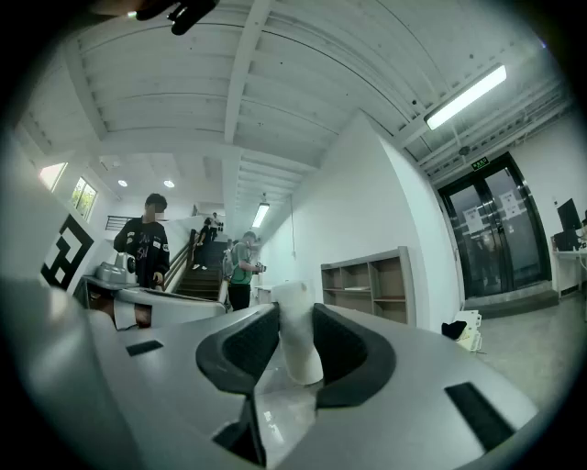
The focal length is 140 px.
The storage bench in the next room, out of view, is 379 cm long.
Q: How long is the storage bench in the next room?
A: 379 cm
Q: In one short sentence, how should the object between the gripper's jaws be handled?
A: Hold it gently but firmly from both sides so it doesn't tip over or slip.
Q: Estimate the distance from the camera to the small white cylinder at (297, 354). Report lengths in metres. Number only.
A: 0.10
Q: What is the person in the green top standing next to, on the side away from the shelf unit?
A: The staircase
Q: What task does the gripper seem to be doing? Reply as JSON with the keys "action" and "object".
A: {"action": "grasping", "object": "white upright object"}
